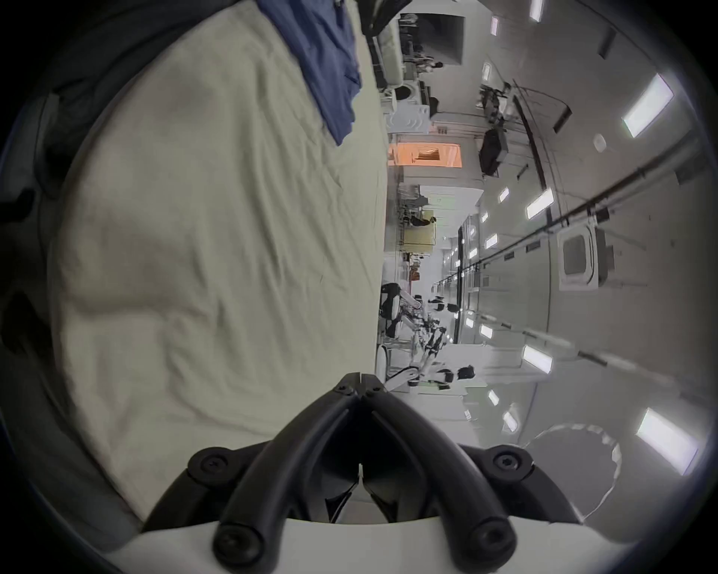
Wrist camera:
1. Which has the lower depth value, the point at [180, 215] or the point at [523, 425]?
It looks like the point at [180, 215] is nearer.
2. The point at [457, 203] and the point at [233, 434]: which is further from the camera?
the point at [457, 203]
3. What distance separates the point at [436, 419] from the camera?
I'd estimate 299cm.
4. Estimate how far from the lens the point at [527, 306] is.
That's 594cm.
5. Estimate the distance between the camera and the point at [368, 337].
Maybe 85cm.
